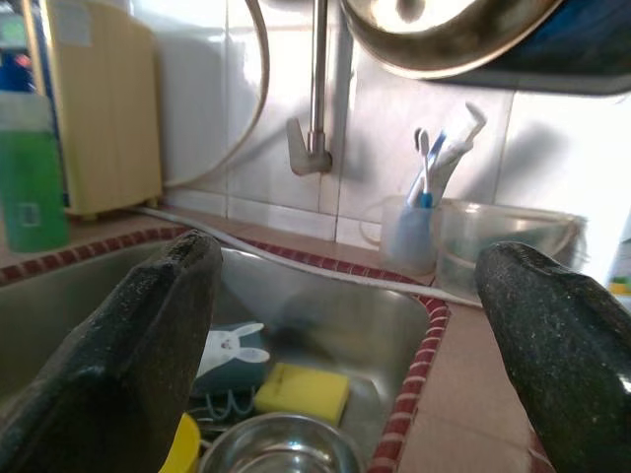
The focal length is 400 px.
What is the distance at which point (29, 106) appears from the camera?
0.418m

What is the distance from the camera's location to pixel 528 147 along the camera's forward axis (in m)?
0.431

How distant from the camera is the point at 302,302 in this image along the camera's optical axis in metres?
0.497

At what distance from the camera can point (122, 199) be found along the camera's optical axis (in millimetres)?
578

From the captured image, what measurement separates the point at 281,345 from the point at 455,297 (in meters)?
0.244

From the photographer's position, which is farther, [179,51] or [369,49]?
[179,51]

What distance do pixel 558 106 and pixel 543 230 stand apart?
0.149 m

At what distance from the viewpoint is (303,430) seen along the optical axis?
0.404 m

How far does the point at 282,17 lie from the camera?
1.726 ft

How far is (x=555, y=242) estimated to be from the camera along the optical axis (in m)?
0.358

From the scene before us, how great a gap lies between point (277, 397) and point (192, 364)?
0.404 m

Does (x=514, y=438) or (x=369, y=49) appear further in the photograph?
(x=369, y=49)

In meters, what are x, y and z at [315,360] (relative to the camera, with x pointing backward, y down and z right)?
(-0.505, 0.167, 0.000)

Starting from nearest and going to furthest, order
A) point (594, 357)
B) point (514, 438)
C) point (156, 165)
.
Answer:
1. point (594, 357)
2. point (514, 438)
3. point (156, 165)

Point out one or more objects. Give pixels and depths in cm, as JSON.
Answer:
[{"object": "bowl", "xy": [281, 449], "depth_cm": 39.6}]

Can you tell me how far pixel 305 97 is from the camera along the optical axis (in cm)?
53.4

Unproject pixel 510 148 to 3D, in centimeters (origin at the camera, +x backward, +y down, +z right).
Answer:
(-43.9, -9.1, 21.6)

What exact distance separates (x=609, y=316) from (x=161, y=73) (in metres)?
0.694
